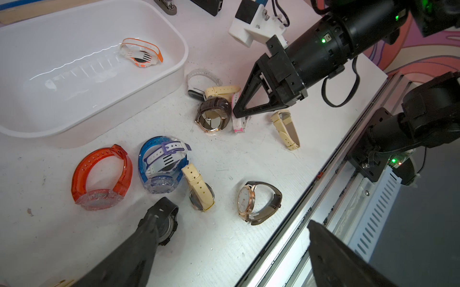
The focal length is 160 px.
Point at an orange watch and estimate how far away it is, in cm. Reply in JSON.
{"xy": [98, 199], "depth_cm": 18.5}
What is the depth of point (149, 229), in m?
0.088
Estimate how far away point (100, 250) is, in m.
0.194
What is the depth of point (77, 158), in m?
0.224
